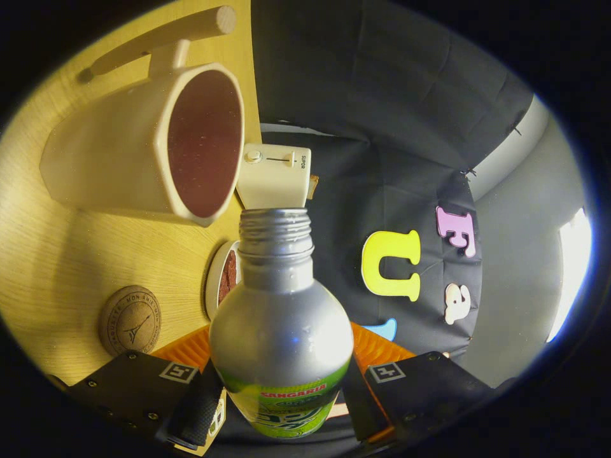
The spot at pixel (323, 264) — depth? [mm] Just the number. 713
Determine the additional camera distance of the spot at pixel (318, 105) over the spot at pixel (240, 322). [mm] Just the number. 712
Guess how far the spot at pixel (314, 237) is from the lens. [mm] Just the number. 743
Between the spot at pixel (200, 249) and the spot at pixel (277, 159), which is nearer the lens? spot at pixel (200, 249)
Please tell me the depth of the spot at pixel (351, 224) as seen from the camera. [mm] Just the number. 785
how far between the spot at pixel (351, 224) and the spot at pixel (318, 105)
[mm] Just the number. 625
